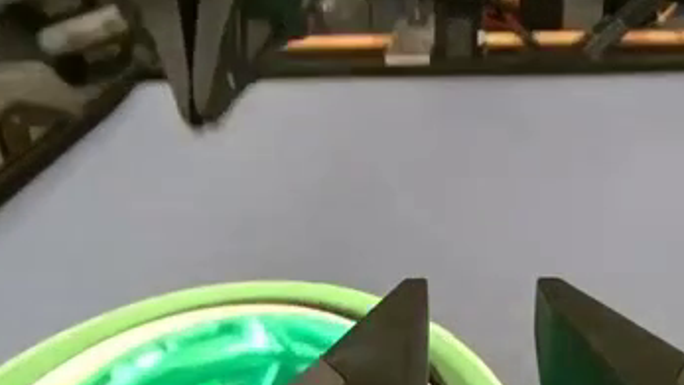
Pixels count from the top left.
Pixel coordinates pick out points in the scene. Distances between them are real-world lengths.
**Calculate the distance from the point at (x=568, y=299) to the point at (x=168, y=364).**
24.6 centimeters

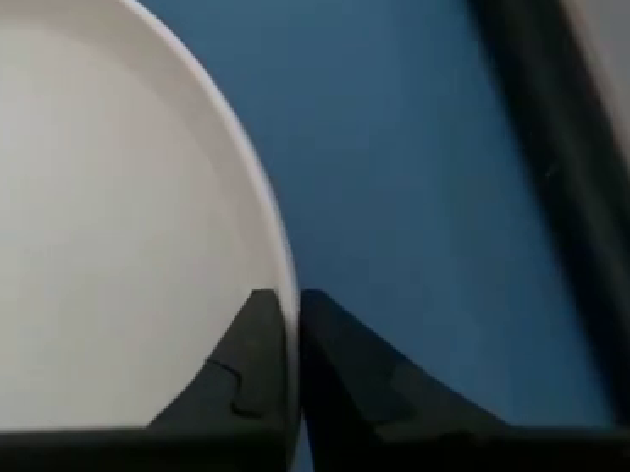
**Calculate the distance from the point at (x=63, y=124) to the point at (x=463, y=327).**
13.0 centimeters

